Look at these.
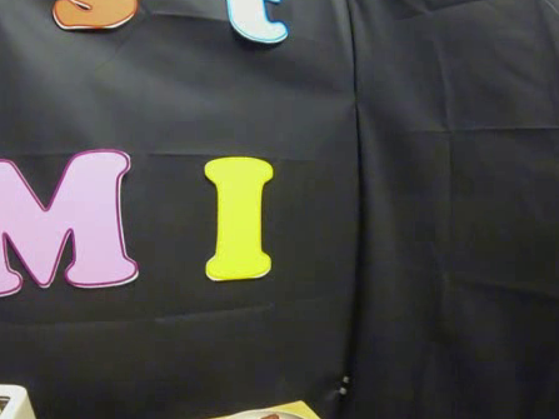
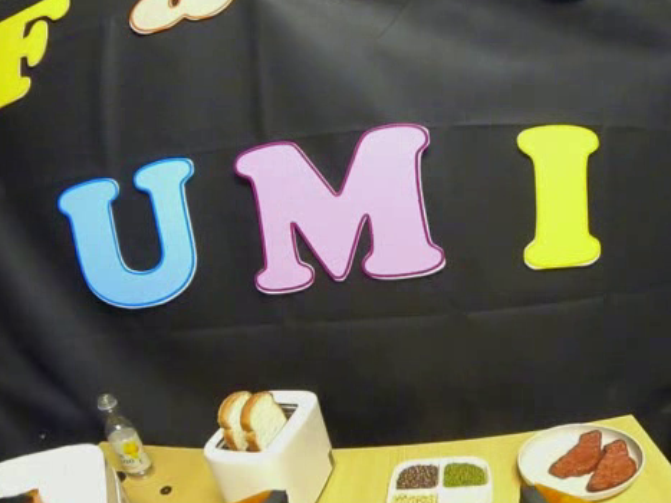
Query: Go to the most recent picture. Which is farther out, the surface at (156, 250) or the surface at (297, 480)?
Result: I think the surface at (156, 250).
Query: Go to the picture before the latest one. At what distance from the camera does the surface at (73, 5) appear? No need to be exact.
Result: That's 0.73 m.
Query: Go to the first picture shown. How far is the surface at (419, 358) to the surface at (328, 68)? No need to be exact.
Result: Close to 0.91 m.
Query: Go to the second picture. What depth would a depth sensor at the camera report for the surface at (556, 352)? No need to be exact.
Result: It's about 0.81 m away.
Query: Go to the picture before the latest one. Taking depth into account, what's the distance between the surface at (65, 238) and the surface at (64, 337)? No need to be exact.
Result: Looks like 0.23 m.
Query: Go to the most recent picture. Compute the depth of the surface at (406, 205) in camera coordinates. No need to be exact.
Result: It's 0.82 m away.
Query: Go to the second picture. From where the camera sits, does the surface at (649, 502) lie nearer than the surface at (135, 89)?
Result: yes
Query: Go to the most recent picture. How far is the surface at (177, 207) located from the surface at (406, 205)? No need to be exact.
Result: Roughly 0.44 m in a straight line.
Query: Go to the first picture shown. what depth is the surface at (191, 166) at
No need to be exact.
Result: Looks like 0.86 m.
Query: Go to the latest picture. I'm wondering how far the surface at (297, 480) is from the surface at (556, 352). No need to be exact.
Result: Just about 0.56 m.
